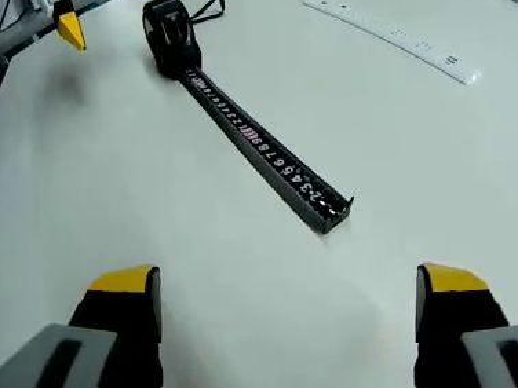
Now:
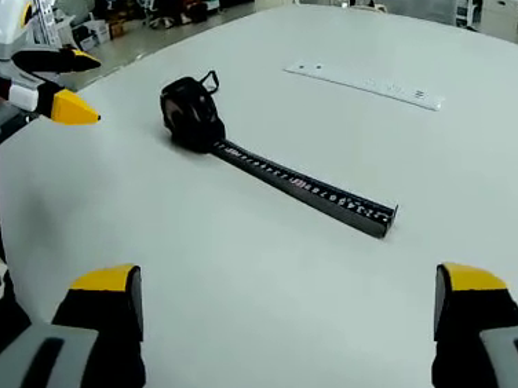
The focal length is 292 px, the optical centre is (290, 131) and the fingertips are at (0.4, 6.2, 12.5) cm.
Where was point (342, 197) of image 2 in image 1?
[290, 164]
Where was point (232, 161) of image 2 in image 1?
[194, 93]
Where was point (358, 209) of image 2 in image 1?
[304, 187]
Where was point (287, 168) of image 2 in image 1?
[244, 112]
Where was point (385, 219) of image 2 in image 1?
[333, 211]
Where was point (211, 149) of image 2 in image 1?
[180, 76]
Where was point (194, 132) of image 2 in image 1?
[164, 55]
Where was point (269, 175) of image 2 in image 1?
[222, 116]
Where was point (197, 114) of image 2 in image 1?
[167, 35]
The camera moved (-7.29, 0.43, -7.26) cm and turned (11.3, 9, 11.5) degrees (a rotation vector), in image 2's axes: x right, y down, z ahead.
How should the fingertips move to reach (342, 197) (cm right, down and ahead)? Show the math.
Same point in image 1: (290, 164)
Lens distortion: small
With the camera's turn undone = (290, 164) rotated by (-11.3, -9, -11.5) degrees = (256, 229)
Parallax in x = 256 - 342 = -86 px
Pixels from centre = 256 - 290 = -34 px
Depth = (focal length * move right - pixels from centre * move ahead) / parallax = (292 * (-7.29) - (-34) * (-7.26)) / (-86) = (-2128.68 - 246.84) / (-86) = -2375.52 / (-86) = 27.6 cm
Right of the camera ~ 5.1 cm
Down from the camera ~ 6.4 cm
From the fingertips = (right, down, depth) - fingertips = (5.1, 6.4, 27.6) - (0.4, 6.2, 12.5) = (4.7, 0.2, 15.1) cm
Would closing now pinch that exact spot? no
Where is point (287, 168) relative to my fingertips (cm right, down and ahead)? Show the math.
Same point in image 1: (244, 112)
Lens distortion: small
With the camera's turn undone = (244, 112) rotated by (-11.3, -9, -11.5) degrees = (198, 185)
Parallax in x = 198 - 287 = -89 px
Pixels from centre = 198 - 290 = -92 px
Depth = (focal length * move right - pixels from centre * move ahead) / parallax = (292 * (-7.29) - (-92) * (-7.26)) / (-89) = (-2128.68 - 667.92) / (-89) = -2796.6 / (-89) = 31.4 cm
Right of the camera = (x - centre x) * depth / focal length = (287 - 290) * 31.4 / 292 = -0.3 cm
Down from the camera = (y - centre y) * depth / focal length = (168 - 131) * 31.4 / 292 = 4.0 cm
From the fingertips = (right, down, depth) - fingertips = (-0.3, 4.0, 31.4) - (0.4, 6.2, 12.5) = (-0.7, -2.2, 18.9) cm
Would closing now pinch that exact spot? no
